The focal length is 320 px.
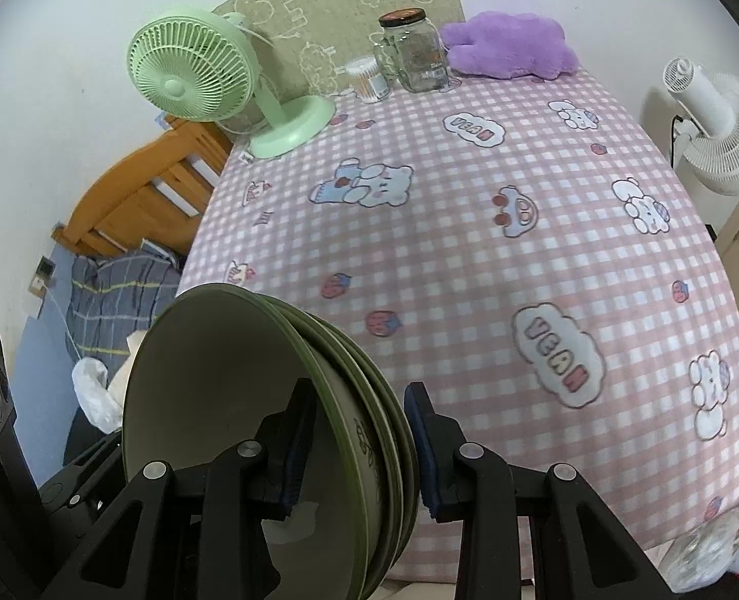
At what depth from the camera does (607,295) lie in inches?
8.72

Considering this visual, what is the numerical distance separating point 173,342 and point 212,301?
1.26 inches

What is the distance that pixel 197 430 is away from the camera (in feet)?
0.41

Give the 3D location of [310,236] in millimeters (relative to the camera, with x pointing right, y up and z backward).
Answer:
(-69, 76, -364)

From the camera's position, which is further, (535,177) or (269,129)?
(269,129)

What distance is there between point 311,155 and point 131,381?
1.384ft

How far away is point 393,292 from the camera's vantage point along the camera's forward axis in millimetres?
294

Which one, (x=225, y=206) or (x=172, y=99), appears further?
(x=225, y=206)

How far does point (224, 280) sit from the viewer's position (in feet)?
1.27

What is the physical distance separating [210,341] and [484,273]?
0.761 ft

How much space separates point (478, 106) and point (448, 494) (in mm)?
477

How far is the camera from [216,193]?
19.61 inches

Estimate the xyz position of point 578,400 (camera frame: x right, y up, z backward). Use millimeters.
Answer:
(164, -76, -199)

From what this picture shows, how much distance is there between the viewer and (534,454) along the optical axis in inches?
7.65

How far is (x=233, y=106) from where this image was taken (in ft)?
1.23

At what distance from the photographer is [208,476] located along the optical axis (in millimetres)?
62

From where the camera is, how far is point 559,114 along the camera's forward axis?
0.32 metres

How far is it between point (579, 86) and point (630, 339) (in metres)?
0.42

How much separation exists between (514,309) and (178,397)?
249mm

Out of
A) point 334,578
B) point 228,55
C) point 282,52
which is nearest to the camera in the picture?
point 334,578

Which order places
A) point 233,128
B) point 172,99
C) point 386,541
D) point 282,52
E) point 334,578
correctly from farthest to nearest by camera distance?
point 233,128 > point 282,52 > point 172,99 > point 334,578 > point 386,541

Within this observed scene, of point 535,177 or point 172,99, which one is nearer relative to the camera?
point 535,177

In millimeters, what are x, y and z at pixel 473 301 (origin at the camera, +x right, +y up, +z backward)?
(90, -1, -264)
